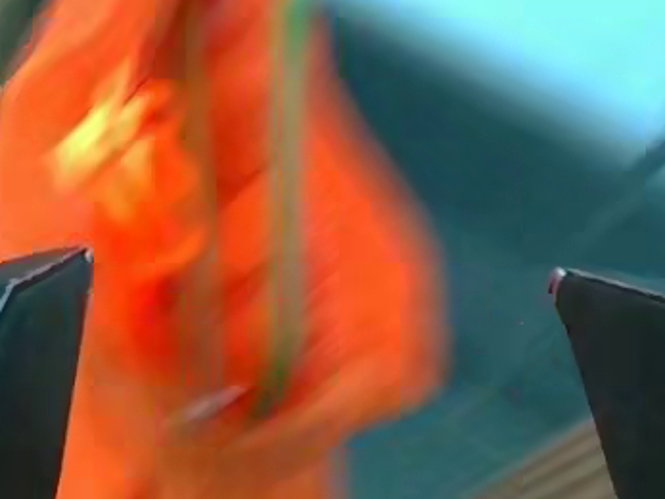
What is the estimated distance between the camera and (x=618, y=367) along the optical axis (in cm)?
9.6

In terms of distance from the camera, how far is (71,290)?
9.6cm

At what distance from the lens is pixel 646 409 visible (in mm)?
89

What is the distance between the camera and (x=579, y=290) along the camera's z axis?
10.6cm

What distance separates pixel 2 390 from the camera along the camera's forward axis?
0.070 metres

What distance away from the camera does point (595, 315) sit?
102 mm

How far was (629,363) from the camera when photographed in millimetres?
93

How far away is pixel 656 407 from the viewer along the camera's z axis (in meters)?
0.087
